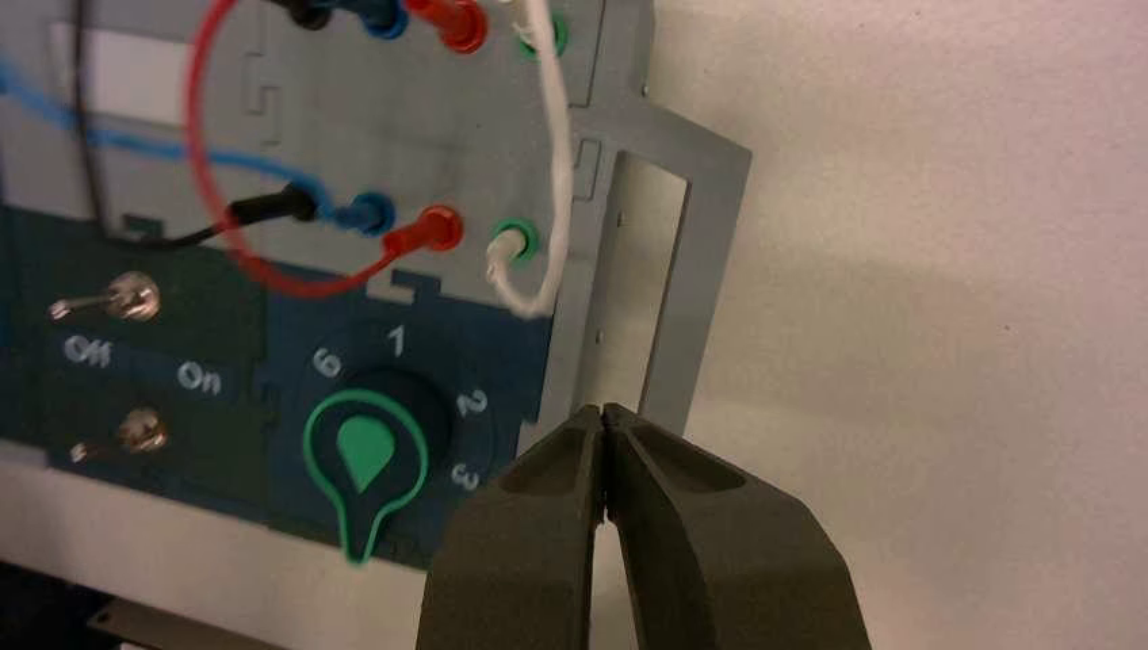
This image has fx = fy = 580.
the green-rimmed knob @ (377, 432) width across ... 4 cm
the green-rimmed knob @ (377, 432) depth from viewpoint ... 18 cm
